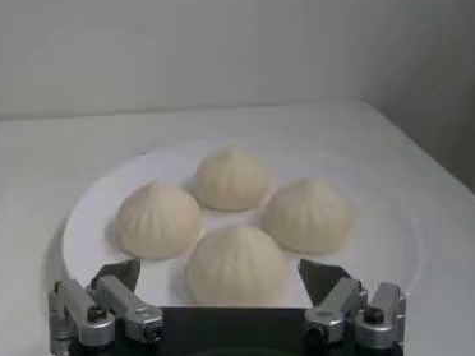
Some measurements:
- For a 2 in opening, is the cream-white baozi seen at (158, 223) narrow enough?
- nope
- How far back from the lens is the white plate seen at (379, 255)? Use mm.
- The white plate seen at (379, 255) sits about 381 mm away.
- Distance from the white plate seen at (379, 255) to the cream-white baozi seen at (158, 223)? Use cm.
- Somewhere around 20.3 cm.
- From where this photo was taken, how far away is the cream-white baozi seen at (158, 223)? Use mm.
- The depth is 359 mm.
